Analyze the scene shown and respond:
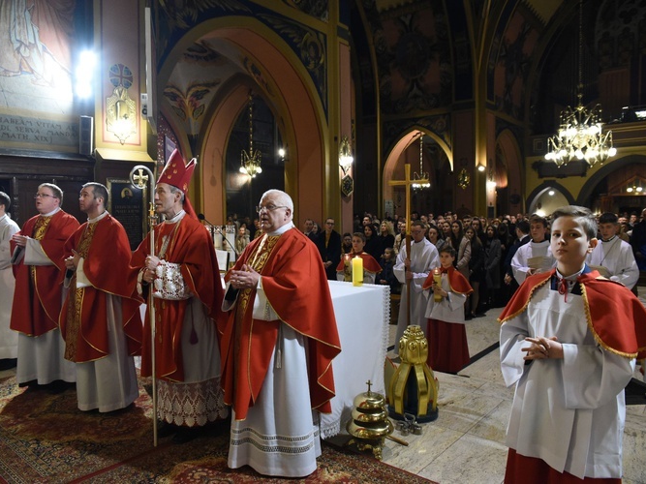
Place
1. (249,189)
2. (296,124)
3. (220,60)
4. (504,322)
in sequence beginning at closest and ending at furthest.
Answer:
(504,322), (296,124), (220,60), (249,189)

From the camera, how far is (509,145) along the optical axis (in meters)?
20.7

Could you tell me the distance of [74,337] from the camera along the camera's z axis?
410 cm

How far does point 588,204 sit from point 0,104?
71.2 feet

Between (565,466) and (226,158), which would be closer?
(565,466)

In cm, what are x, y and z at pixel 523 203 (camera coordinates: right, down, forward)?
(834, -159, 2116)

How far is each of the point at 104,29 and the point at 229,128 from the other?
9.08m

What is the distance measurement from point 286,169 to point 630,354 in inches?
411

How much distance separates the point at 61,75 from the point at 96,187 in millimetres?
3769

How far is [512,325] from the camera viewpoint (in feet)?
8.09

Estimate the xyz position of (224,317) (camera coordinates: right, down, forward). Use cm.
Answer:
(-72, 55, 361)

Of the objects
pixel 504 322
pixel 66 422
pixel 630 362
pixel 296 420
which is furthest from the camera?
pixel 66 422

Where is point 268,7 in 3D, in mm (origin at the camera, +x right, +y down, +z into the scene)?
(-1076, -4645, 9877)

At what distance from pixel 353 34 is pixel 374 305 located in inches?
572

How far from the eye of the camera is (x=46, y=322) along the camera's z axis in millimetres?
4698

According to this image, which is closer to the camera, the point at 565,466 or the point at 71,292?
the point at 565,466

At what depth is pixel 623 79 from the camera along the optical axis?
20430 millimetres

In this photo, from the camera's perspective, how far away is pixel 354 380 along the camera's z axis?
3904mm

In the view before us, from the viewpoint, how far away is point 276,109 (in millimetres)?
11627

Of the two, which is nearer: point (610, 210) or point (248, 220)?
point (248, 220)

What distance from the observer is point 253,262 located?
336cm

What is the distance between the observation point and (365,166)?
727 inches

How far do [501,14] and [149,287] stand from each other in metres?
16.7
